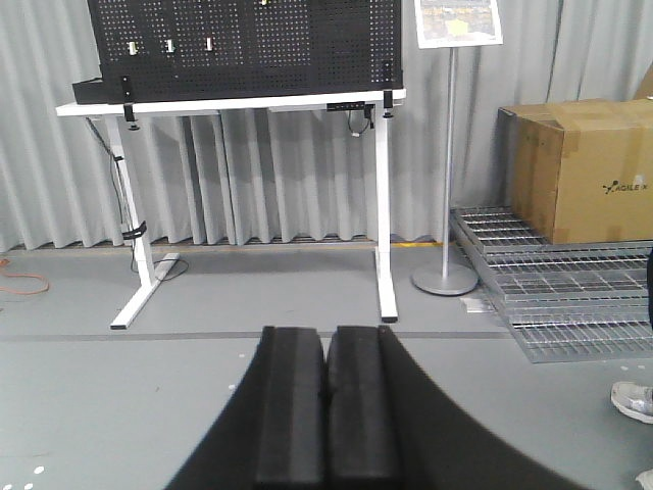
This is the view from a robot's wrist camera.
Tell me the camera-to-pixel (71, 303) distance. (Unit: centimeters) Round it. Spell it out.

two hundred sixteen centimetres

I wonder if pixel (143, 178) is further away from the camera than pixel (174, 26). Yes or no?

yes

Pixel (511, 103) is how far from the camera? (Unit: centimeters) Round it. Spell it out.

two hundred forty-three centimetres

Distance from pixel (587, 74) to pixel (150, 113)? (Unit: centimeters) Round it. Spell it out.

one hundred ninety-six centimetres

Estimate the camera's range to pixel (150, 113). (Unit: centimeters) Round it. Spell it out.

one hundred seventy-five centimetres

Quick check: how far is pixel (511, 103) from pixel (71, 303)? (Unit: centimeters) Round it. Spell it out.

two hundred nineteen centimetres

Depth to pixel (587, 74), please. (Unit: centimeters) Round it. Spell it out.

two hundred thirty-seven centimetres

